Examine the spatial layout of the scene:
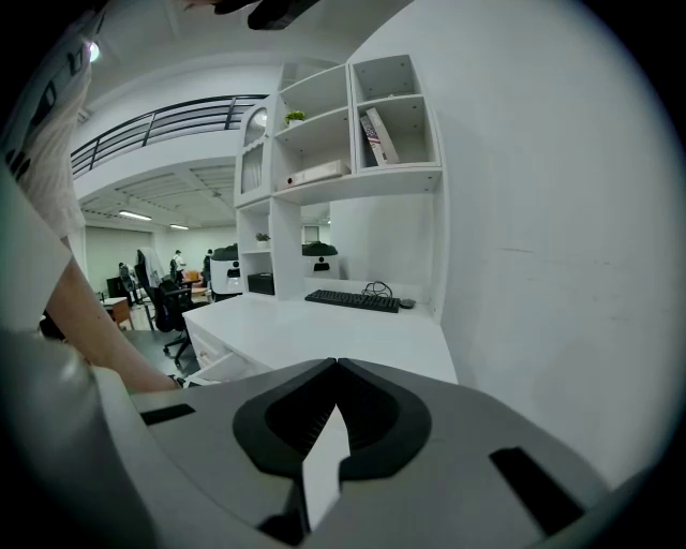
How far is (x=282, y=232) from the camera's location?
2.475 ft

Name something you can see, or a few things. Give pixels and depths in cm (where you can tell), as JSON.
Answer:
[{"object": "white desk", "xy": [322, 327], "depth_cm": 52.9}, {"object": "wall", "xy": [537, 247]}, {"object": "keyboard", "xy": [351, 301], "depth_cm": 73.1}]

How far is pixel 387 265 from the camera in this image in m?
1.179

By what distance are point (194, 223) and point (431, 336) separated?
6053 mm

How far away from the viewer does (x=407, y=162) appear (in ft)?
2.001

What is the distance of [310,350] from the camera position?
40.5cm

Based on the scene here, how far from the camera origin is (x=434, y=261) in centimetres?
62.7

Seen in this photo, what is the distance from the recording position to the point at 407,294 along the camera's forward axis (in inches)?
30.79

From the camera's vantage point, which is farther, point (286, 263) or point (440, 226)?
point (286, 263)

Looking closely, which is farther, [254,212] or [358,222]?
[358,222]

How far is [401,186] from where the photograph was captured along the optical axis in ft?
1.858

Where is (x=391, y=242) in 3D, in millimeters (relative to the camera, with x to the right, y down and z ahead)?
(386, -286, 1097)

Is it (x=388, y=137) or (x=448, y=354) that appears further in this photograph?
(x=388, y=137)

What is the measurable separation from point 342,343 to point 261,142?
98.3 centimetres

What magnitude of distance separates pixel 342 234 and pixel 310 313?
1.259m

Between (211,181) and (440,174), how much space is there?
393.3cm

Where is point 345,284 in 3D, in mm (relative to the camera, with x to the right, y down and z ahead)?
(46, 9, 904)

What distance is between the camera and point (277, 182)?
2.202 feet
